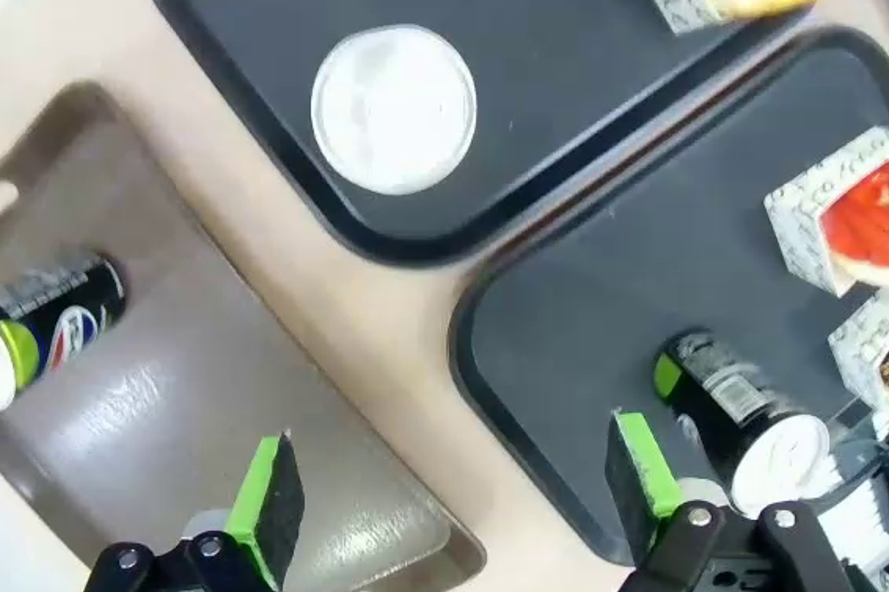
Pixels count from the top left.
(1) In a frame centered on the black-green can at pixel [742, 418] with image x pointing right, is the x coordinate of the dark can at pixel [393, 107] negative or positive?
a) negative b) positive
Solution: a) negative
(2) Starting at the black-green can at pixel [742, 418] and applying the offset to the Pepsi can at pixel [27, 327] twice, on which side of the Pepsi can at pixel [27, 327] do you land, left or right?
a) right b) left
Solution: b) left
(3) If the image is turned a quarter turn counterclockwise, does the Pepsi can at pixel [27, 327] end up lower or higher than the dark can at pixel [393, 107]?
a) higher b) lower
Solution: b) lower
